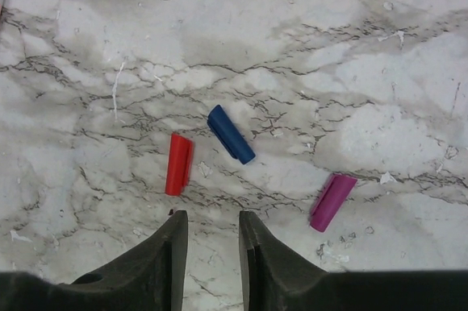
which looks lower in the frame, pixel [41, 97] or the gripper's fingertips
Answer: The gripper's fingertips are lower in the frame.
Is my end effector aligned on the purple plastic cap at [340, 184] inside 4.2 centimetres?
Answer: no
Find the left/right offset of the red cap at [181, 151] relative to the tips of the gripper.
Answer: About 2.4 centimetres left.
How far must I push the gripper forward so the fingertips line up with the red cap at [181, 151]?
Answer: It's 6.8 centimetres.
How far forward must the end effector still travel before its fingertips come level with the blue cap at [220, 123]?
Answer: Roughly 7.7 centimetres ahead of the tips.
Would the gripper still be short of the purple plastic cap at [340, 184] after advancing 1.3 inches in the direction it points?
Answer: yes
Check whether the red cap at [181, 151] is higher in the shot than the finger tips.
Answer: Yes.
